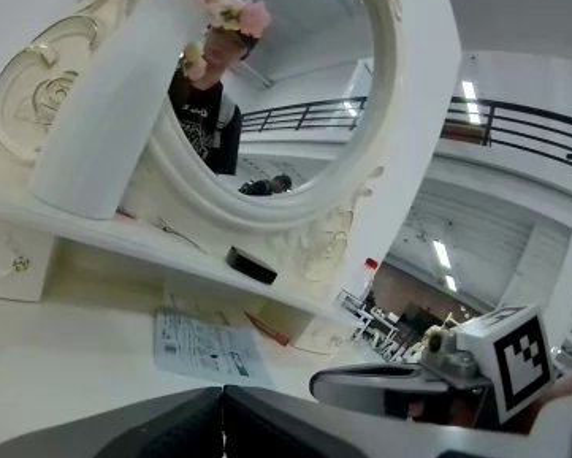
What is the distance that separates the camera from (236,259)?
29.6 centimetres

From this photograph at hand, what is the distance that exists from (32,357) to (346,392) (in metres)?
0.239

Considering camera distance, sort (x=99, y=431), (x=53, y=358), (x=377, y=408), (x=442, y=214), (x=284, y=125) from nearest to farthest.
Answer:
(x=99, y=431), (x=53, y=358), (x=377, y=408), (x=442, y=214), (x=284, y=125)

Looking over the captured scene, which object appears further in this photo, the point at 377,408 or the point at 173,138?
the point at 173,138

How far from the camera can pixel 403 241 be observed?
4965mm

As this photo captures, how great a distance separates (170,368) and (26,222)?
0.173 metres

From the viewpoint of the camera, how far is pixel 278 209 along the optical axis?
0.406 meters

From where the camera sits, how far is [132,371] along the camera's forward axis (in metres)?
0.143

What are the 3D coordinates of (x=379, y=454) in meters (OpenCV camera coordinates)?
(0.028, 0.054, 0.045)

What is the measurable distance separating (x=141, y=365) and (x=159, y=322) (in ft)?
0.238

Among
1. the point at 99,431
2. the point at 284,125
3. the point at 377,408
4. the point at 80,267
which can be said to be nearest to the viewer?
the point at 99,431

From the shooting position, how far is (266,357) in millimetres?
305

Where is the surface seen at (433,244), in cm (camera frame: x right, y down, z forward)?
(293.3, 21.9, 464.5)

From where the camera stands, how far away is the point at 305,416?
2.56 inches

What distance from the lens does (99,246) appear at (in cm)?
15.3

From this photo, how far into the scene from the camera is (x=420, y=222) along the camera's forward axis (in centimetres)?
455.1

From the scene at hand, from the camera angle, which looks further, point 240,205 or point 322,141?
point 322,141

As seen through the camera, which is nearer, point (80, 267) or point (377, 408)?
point (377, 408)

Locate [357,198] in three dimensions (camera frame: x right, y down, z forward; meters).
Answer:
(0.158, -0.068, 0.548)

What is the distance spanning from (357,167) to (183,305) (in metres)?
0.431

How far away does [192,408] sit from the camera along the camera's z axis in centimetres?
6.5

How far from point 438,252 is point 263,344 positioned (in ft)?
17.408

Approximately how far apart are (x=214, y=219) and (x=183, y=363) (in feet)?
0.677
